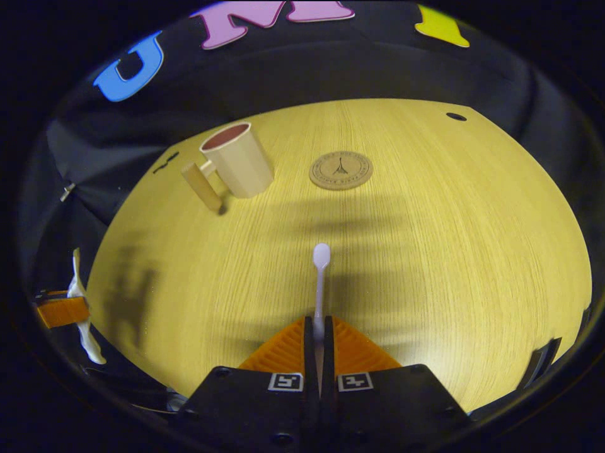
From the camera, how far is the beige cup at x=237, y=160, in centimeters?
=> Roughly 24.0cm.
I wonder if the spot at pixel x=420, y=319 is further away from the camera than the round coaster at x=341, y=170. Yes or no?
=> No.
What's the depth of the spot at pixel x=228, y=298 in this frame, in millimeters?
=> 202mm.
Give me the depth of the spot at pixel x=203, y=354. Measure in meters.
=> It's roughly 0.164m from the lens.
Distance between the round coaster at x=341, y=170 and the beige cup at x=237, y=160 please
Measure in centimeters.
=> It's about 14.3cm.
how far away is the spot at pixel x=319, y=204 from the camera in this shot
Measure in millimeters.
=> That's 248mm.
